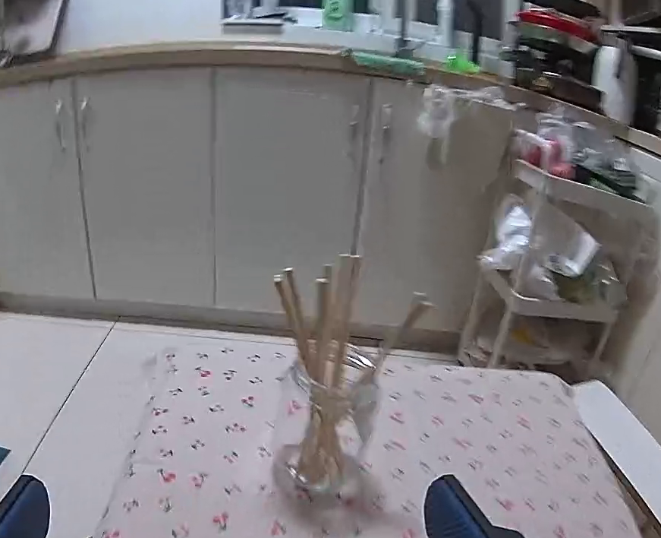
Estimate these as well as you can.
**Please identify which of the spot at pixel (450, 226) and the spot at pixel (352, 526) is nearest the camera.**
spot at pixel (352, 526)

**Give me the range from the camera to the spot at pixel (539, 83). (Unit: cm) Leave out the unit.**
111.5

**What's the depth to the spot at pixel (230, 481) in cm? Leave out the unit.**
37.5

**In terms of depth, which comes first from the camera: the spot at pixel (296, 485) or the spot at pixel (481, 197)?**
spot at pixel (296, 485)

**Depth to the spot at pixel (102, 222), please. (Unit: cm) Leave out the unit.**
118.8

**How distant is the spot at pixel (102, 222) from the spot at pixel (230, 481) in cm? Leave out the unit.**
102.8

